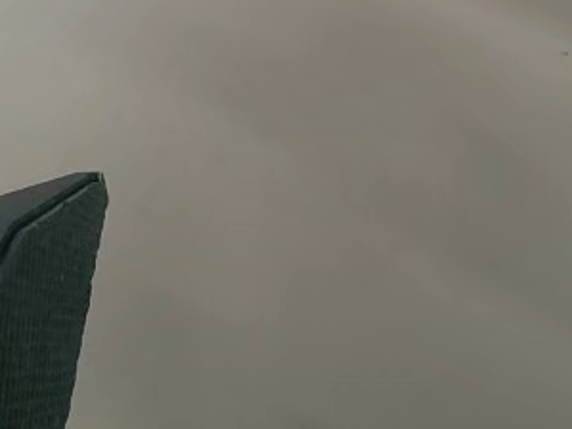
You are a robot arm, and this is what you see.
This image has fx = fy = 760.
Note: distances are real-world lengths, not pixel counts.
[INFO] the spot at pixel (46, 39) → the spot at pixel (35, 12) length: 1.2 cm
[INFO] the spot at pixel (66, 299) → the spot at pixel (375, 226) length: 10.7 cm
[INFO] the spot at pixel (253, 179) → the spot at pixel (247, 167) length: 0.4 cm
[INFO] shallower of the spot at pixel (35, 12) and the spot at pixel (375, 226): the spot at pixel (375, 226)
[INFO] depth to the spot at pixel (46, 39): 21.1 cm
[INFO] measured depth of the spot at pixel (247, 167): 19.2 cm
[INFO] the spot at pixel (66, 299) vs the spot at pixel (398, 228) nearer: the spot at pixel (66, 299)
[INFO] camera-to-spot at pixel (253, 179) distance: 19.0 cm
